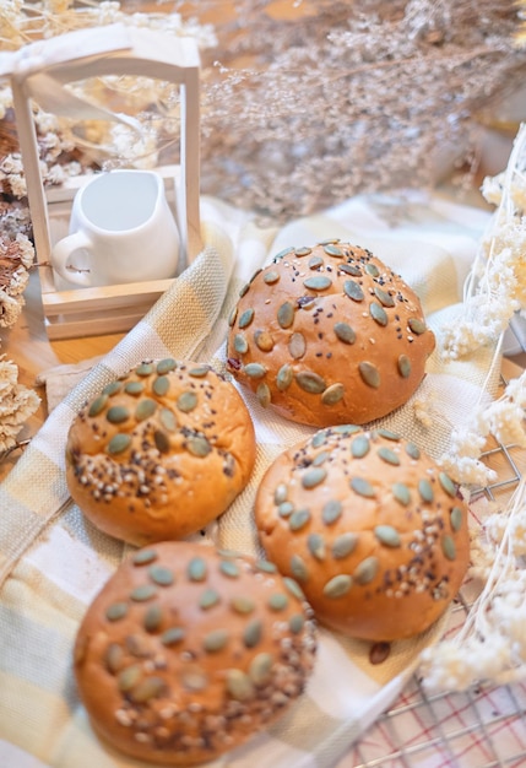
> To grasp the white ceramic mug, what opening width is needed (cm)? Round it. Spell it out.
seven centimetres
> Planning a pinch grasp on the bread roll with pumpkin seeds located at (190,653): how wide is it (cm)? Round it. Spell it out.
nine centimetres
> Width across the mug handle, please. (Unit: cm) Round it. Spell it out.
two centimetres
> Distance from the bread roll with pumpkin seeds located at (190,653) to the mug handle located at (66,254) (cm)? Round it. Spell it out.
twenty-two centimetres
